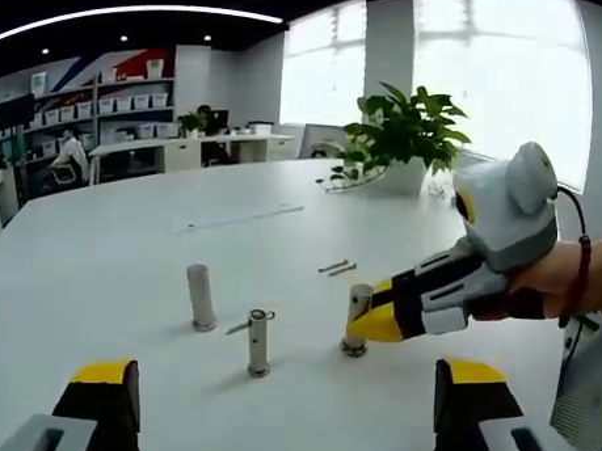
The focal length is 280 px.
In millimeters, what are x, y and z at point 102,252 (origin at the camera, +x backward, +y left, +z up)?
(-366, 318, -39)

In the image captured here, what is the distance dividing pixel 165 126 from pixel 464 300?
5.333 metres

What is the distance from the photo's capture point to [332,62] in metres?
3.331

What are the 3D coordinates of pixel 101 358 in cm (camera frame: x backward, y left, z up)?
(-18.5, 18.2, -12.0)

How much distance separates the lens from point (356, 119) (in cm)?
321.3

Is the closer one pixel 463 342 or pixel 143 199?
pixel 463 342

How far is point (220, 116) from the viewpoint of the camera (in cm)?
361.3

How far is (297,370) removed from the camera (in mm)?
214

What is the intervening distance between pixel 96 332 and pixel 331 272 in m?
0.302

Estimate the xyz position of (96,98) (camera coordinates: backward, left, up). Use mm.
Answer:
(-3465, 3434, 2265)

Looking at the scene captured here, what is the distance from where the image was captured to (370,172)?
82.4 cm

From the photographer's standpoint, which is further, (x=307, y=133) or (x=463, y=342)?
(x=307, y=133)

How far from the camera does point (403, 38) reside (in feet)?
7.532

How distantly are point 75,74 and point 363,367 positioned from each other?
5.905m

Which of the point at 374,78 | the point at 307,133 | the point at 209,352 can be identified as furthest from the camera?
the point at 374,78

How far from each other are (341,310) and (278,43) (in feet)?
16.554

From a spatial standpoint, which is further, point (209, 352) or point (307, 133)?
point (307, 133)

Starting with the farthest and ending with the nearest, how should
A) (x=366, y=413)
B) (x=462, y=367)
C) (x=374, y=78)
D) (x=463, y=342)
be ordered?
(x=374, y=78), (x=463, y=342), (x=366, y=413), (x=462, y=367)

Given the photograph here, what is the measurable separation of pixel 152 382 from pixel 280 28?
17.175 feet

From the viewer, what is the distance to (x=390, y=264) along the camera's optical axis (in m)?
0.409

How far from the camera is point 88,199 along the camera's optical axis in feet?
2.070

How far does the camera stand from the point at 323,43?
339.5cm

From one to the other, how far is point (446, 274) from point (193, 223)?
44.5 centimetres
